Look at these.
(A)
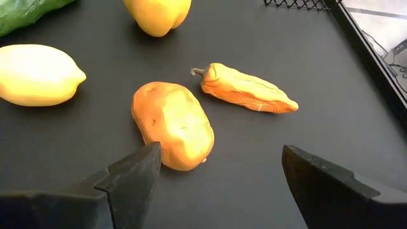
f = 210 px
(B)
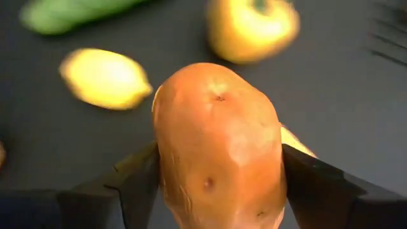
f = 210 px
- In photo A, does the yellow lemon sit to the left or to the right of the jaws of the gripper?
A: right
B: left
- B
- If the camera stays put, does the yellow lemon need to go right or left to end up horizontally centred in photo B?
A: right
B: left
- A
